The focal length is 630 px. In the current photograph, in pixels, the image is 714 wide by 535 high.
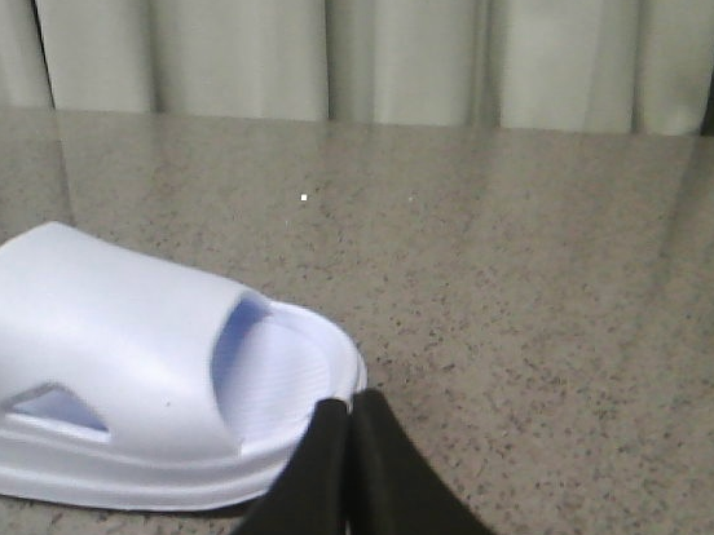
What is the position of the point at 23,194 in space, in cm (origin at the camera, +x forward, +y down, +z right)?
(41.2, -4.7, -21.6)

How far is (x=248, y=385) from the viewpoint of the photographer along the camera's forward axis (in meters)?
0.212

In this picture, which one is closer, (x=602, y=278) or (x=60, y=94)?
(x=602, y=278)

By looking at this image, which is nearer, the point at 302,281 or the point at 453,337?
the point at 453,337

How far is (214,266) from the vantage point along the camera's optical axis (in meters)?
0.335

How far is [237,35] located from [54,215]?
0.911 ft

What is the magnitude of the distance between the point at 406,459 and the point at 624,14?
58.1 cm

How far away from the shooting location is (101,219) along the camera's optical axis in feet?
1.263

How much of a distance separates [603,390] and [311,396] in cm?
12.2

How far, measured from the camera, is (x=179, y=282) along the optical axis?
226 mm

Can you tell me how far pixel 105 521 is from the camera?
0.620ft

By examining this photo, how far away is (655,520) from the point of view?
19.7 cm

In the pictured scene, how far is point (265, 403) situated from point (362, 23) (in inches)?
18.30

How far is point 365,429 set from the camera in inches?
3.83

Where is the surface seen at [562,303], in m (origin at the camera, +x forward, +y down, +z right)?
(0.316, 0.018, 0.102)

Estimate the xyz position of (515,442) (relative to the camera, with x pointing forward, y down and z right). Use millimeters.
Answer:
(225, 62, 56)

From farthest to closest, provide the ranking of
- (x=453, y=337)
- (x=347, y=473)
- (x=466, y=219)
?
(x=466, y=219)
(x=453, y=337)
(x=347, y=473)

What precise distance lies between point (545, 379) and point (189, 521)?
14.7 centimetres

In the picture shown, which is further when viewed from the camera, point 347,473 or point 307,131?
point 307,131

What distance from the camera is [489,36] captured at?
1.936 feet

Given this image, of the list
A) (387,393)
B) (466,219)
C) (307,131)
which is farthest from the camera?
(307,131)

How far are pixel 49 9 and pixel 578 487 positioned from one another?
1.895 feet

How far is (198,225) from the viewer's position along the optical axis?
0.382 meters
